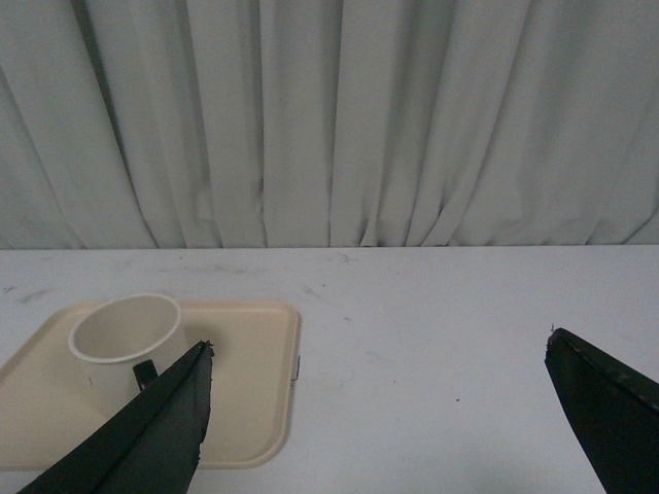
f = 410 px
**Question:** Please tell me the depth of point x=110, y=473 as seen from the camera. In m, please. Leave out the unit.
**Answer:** 0.061

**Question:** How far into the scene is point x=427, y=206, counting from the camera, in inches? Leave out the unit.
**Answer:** 23.9

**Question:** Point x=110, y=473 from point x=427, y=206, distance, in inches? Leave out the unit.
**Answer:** 22.9

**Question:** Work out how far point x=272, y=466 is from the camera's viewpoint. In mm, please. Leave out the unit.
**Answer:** 349

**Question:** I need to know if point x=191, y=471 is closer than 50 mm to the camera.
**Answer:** no

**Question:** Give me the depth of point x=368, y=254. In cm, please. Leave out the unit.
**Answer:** 66.0

